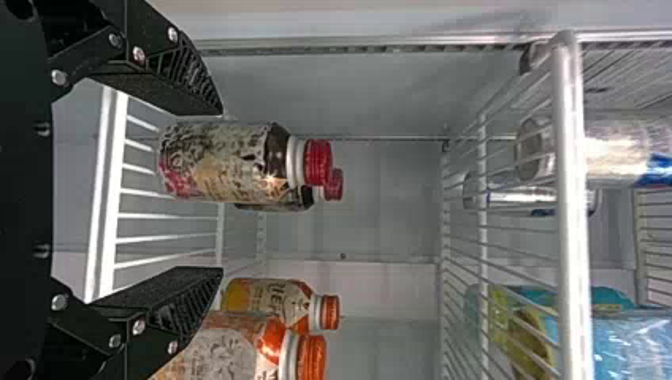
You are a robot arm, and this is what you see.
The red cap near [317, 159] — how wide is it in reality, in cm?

2.1

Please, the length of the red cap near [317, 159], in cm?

3.5

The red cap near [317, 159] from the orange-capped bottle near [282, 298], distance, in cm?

18.2

